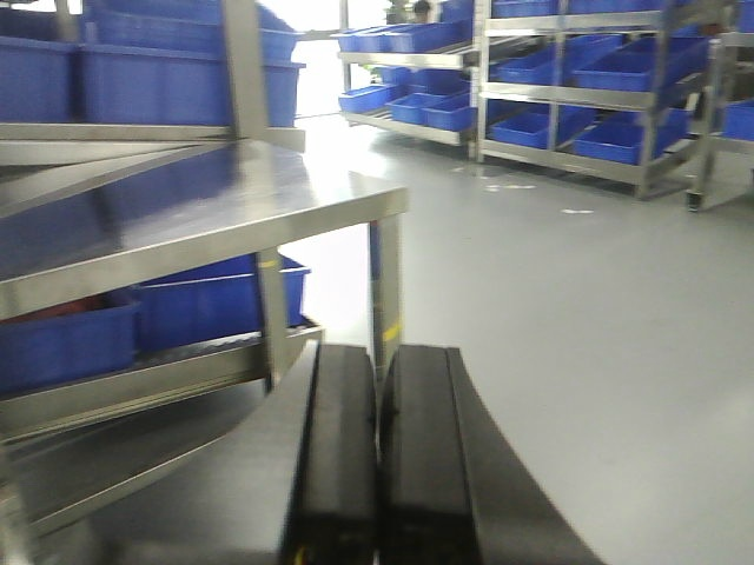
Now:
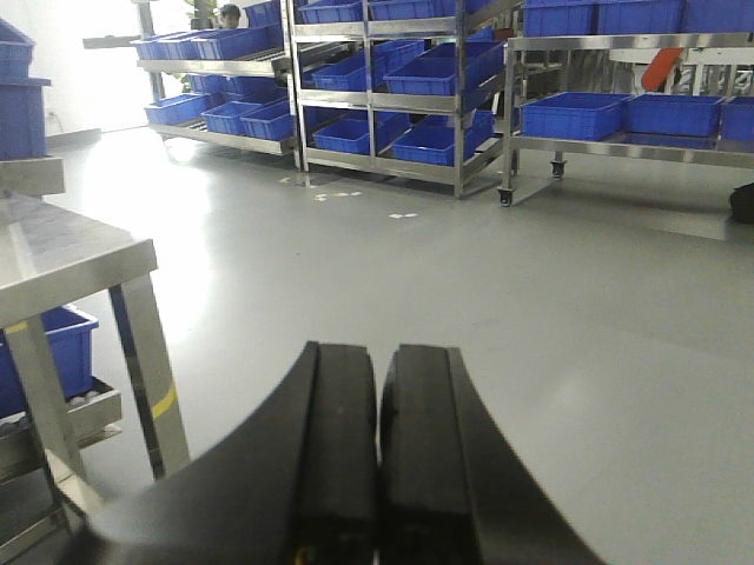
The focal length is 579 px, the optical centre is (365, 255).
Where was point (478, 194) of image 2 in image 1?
[664, 197]
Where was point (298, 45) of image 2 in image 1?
[490, 38]
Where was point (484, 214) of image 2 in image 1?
[668, 217]
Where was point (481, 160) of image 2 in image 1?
[670, 161]
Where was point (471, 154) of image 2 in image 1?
[660, 154]
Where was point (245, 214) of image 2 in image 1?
[419, 199]
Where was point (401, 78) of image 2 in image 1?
[592, 72]
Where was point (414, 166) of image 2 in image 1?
[594, 163]
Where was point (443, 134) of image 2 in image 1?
[631, 132]
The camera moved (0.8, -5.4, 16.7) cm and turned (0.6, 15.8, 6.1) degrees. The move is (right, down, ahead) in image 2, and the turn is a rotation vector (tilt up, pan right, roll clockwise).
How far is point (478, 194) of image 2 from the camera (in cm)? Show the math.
Same point in image 1: (664, 197)
Lens distortion: small
Without the rotation = (664, 197) rotated by (-0.6, -15.8, -6.1) degrees = (476, 188)
Shift in y = 188 - 194 = -6 px, too small to triangulate
Depth by eye ≈ 330.1 cm
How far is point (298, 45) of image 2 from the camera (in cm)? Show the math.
Same point in image 1: (490, 38)
Lens distortion: small
Without the rotation = (490, 38) rotated by (-0.6, -15.8, -6.1) degrees = (306, 45)
Shift in x = 306 - 298 = 8 px, too small to triangulate
Depth by eye ≈ 372.3 cm
